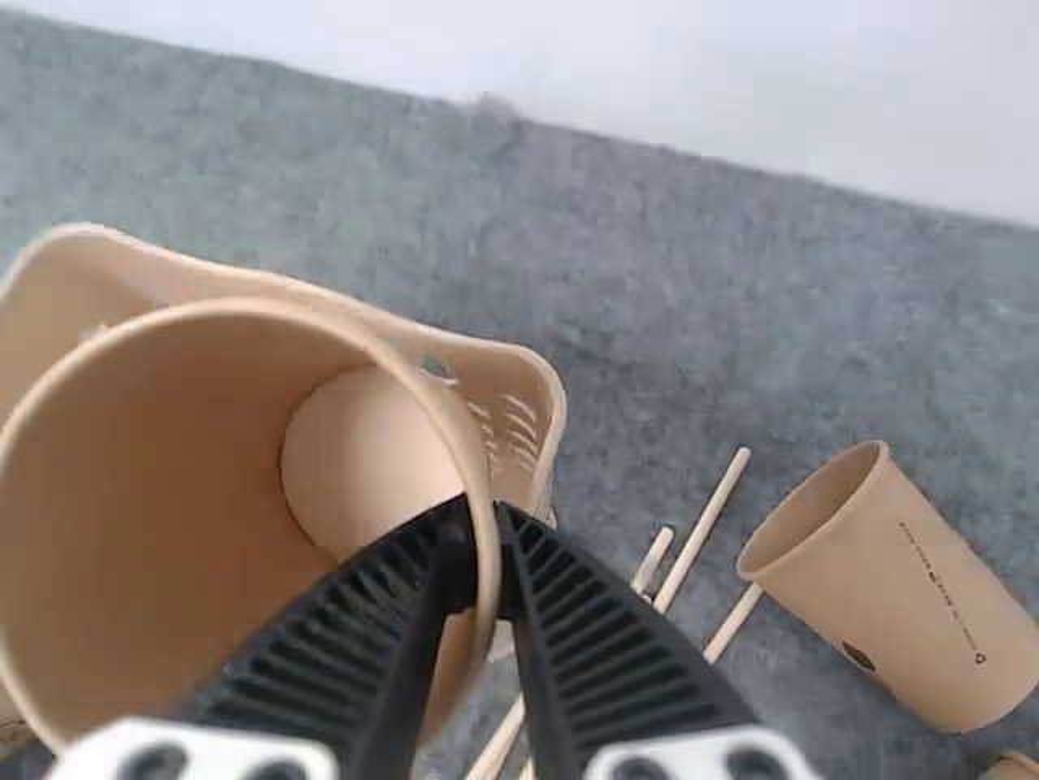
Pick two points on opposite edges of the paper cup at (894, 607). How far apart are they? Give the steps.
Physical size ~ 5.8 cm
Edge pixels: (843, 652), (967, 544)
Size in pixels = sqrt((967 - 843)**2 + (652 - 544)**2) = 164 px
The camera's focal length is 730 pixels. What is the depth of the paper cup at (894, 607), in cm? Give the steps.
Distance from the camera = focal length * physical size / size in pixels = 730 * 5.8 / 164 = 25.8 cm
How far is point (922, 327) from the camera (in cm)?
34.7
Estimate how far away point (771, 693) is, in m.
0.294
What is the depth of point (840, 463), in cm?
30.2
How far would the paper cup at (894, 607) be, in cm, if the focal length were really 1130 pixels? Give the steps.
Distance from the camera = focal length * physical size / size in pixels = 1130 * 5.8 / 164 = 40.0 cm
